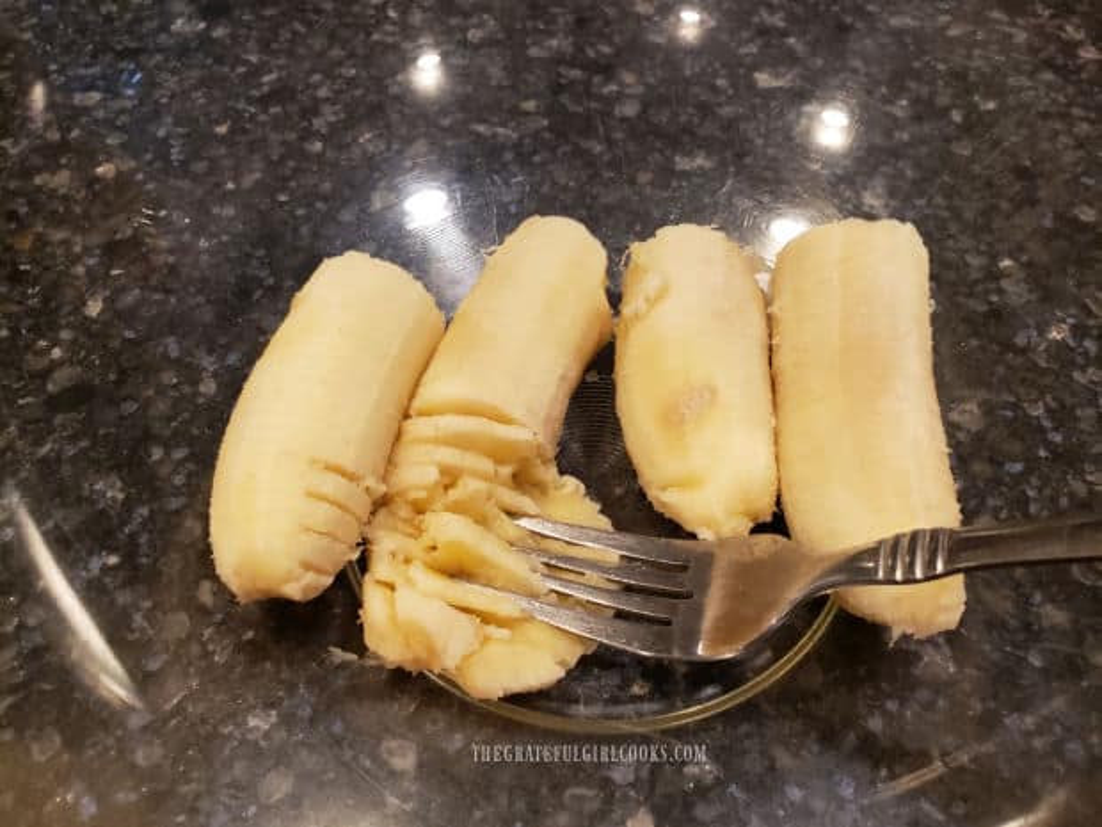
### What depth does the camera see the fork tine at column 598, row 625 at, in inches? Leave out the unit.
13.1

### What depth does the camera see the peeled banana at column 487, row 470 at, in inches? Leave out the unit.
13.5

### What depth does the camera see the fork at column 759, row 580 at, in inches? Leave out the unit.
12.9

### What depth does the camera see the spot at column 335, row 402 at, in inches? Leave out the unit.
13.6

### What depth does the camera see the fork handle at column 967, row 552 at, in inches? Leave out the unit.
12.1

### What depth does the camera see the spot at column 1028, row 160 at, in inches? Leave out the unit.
18.0

